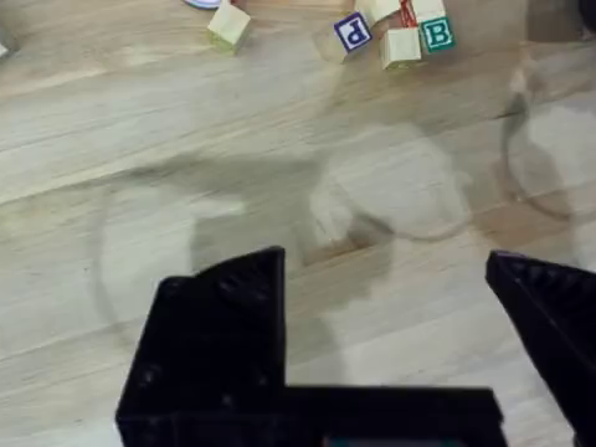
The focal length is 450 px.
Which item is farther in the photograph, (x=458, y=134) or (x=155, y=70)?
(x=458, y=134)

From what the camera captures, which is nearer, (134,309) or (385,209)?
(134,309)

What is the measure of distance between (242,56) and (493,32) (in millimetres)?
264

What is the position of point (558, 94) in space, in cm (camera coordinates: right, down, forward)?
(27.6, -13.7, 49.0)

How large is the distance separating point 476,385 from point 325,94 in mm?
339

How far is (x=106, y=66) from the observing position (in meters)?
0.426

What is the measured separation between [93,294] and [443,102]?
0.397 metres

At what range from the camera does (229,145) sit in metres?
0.441

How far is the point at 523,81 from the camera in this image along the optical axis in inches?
19.09

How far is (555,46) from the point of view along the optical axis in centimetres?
49.0

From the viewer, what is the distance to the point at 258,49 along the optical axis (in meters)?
0.446

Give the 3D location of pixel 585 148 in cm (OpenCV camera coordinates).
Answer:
(30.8, -8.0, 49.4)

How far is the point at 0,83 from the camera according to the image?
0.413m

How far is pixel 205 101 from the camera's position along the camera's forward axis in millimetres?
439

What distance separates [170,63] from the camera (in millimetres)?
434

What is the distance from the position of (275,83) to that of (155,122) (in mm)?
122

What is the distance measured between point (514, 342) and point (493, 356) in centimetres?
2.8

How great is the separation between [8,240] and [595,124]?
607 mm

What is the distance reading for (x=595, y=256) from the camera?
0.495 meters

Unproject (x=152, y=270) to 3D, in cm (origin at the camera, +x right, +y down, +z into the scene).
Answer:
(-14.0, 4.5, 43.0)
